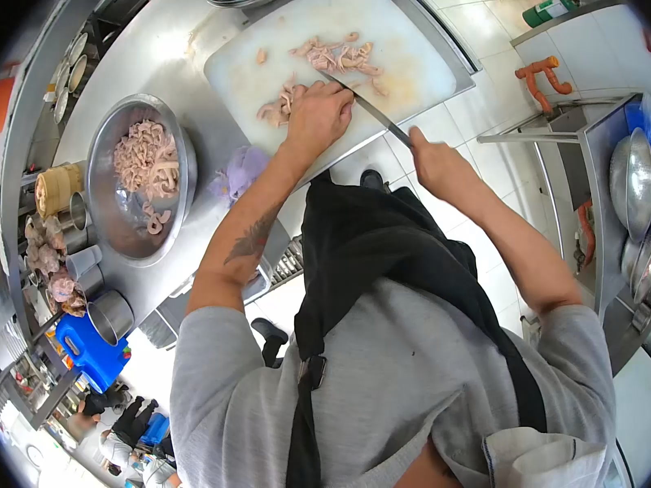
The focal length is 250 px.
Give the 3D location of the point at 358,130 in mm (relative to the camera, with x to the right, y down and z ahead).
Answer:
(57, -202, 409)

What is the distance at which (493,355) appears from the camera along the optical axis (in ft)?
0.563

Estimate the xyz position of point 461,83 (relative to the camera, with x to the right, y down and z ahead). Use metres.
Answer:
(0.258, -0.317, 0.358)

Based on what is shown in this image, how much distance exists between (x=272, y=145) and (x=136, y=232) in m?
0.434

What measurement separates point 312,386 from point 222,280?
215 millimetres

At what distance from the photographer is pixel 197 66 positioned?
47.1cm

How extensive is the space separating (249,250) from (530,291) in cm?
40.3

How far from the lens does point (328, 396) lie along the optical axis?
0.162 m

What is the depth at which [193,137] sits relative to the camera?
1.444 feet

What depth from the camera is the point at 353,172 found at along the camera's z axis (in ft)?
4.192

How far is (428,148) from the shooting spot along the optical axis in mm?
318

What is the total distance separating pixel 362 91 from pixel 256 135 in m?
0.206

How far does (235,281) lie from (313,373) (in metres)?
0.217

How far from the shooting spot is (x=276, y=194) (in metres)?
0.354

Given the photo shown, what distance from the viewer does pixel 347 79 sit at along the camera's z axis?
371 millimetres

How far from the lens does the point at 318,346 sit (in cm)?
20.0

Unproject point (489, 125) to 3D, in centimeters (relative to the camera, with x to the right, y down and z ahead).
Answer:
(96.4, -72.1, 113.0)
